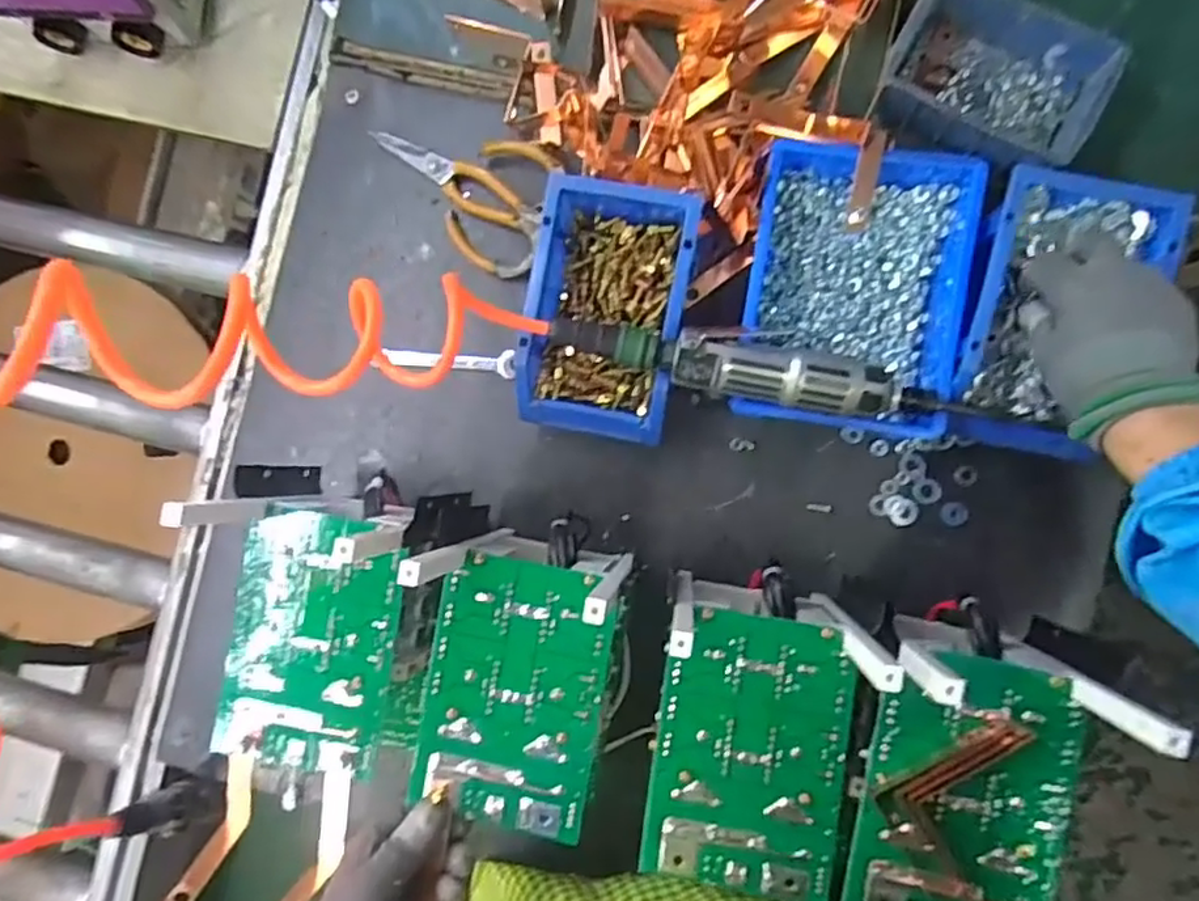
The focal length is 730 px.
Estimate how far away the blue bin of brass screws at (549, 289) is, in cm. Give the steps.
Edge pixels: (629, 185), (581, 433)
Physical span: about 19.1 cm
Span in the image = sqrt((629 - 581)^2 + (433 - 185)^2) = 253 px
Distance from the camera = focal length * physical span / span in the image = 730 * 19.1 / 253 = 55.1 cm
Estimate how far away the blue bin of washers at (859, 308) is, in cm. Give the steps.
Edge pixels: (895, 151), (851, 430)
Physical span: about 20.6 cm
Span in the image = sqrt((895 - 851)^2 + (430 - 151)^2) = 282 px
Distance from the camera = focal length * physical span / span in the image = 730 * 20.6 / 282 = 53.3 cm
